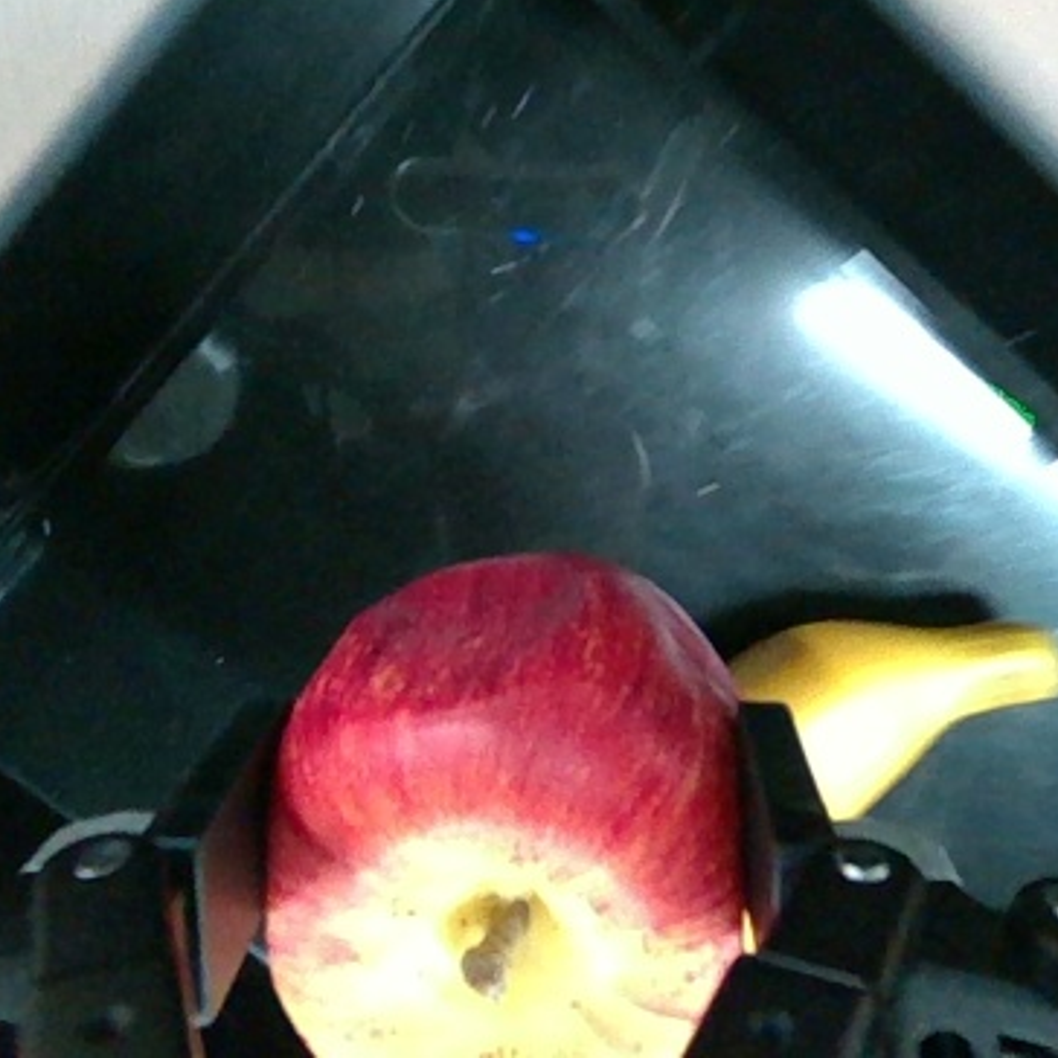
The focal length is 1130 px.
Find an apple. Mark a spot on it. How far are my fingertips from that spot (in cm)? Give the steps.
Where the fingertips would meet: pixel (511, 798), depth ≈ 16.4 cm
Apple: pixel (504, 809), depth ≈ 13.2 cm
Ahead = object depth − fingertip depth = 13.2 − 16.4 = -3.2 cm
Right of the fingertips ≈ 0.1 cm
Down from the fingertips ≈ -1.1 cm
Distance = √(ahead² + right² + down²) = √((-3.2)² + 0.1² + (-1.1)²) = 3.4 cm
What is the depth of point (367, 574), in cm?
25.4
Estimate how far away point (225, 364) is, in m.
0.246
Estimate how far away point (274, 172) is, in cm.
22.9
